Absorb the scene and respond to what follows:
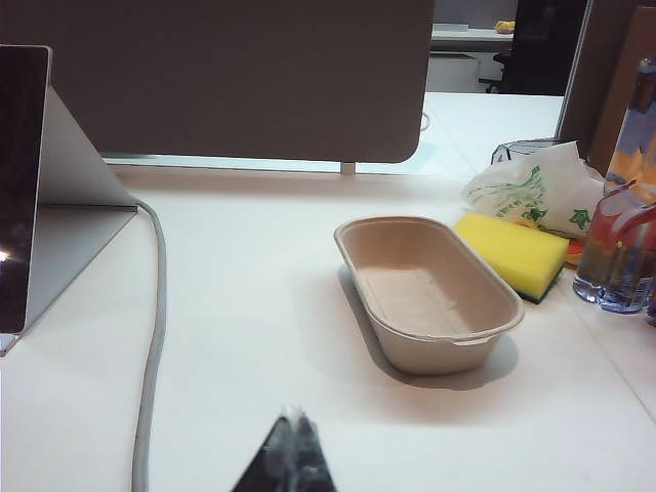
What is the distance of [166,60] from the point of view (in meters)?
0.63

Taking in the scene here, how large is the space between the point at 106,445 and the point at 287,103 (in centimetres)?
49.4

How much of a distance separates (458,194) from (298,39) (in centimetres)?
29.8

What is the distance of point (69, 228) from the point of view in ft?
1.71

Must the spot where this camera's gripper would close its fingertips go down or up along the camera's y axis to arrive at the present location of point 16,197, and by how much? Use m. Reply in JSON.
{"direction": "up", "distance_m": 0.074}

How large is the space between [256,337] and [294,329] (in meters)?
0.03

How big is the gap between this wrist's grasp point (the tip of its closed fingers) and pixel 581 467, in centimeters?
24.5

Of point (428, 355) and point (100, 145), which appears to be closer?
point (428, 355)

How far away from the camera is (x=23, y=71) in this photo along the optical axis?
378mm

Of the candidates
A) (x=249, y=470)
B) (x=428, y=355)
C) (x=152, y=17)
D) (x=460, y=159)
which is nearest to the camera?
(x=249, y=470)

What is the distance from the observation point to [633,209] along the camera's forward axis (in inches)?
15.08

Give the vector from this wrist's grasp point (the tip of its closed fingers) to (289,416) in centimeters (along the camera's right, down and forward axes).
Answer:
(-1.9, 7.2, 20.0)

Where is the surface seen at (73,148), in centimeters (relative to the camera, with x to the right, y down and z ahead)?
(-26.3, -9.7, 47.3)

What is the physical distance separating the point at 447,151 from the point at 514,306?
22.22 inches

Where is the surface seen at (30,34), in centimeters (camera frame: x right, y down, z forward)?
(-40.0, -27.7, 61.2)

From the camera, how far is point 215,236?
0.52 m

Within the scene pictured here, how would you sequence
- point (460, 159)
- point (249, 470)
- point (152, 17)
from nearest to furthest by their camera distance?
point (249, 470), point (152, 17), point (460, 159)

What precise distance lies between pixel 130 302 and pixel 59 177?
0.21 meters

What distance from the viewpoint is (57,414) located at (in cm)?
29.4

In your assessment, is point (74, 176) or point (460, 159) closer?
point (74, 176)

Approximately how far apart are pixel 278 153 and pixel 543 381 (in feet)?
1.60

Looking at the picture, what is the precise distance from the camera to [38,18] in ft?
1.98

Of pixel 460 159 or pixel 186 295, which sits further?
pixel 460 159

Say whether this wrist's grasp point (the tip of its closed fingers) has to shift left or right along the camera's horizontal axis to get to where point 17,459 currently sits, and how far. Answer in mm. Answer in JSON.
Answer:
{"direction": "left", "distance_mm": 171}

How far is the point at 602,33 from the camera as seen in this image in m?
0.60

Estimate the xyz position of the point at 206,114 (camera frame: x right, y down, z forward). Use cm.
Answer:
(-18.1, -18.5, 66.3)

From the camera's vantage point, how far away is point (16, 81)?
1.236 feet
